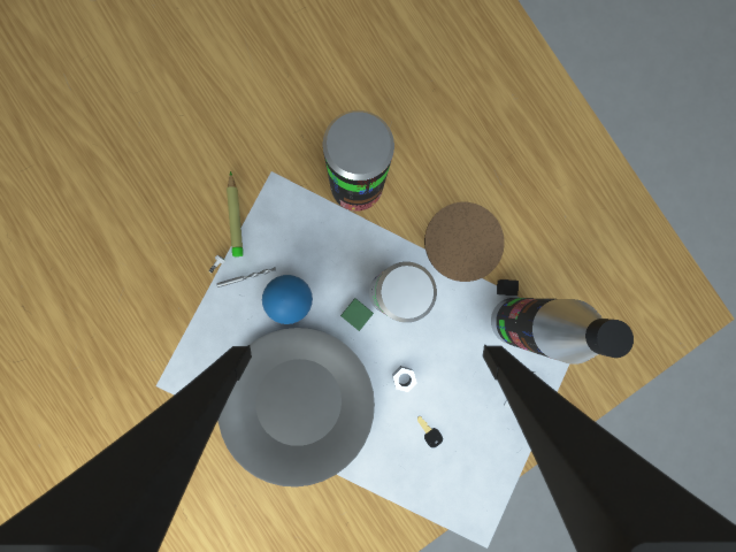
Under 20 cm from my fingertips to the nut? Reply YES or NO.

NO

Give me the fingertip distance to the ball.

22.8 cm

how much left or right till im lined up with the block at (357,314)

left by 1.2 cm

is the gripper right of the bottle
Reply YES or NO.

NO

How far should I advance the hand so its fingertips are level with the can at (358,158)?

19.7 cm

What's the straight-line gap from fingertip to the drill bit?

30.3 cm

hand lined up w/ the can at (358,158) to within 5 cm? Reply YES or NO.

NO

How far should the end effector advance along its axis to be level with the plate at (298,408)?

19.1 cm

